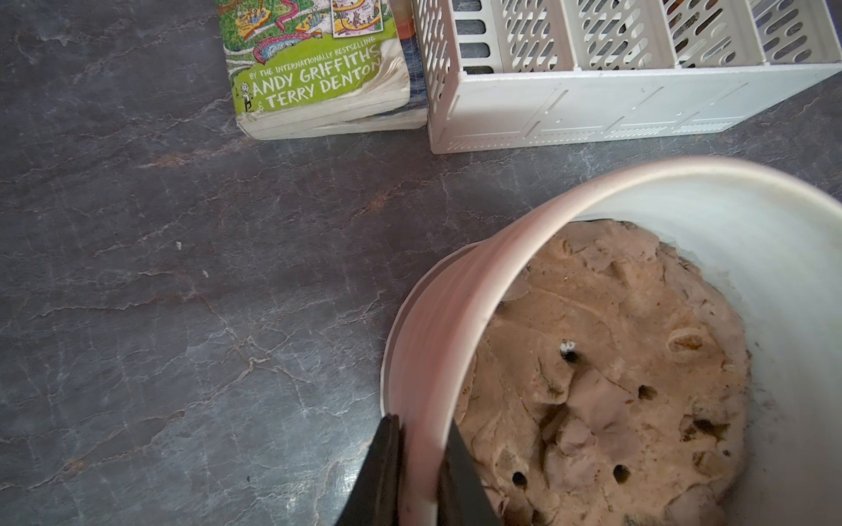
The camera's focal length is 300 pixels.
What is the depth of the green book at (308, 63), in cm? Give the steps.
Real span ≈ 12.9 cm
Opposite edges: (228, 71), (403, 54)
Span in the image = √((403 - 228)² + (71 - 54)²) = 176 px
Distance = focal length × real span / span in the image = 300 × 12.9 / 176 = 22.0 cm
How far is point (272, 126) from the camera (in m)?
0.226
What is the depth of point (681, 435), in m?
0.127
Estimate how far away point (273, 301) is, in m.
0.233
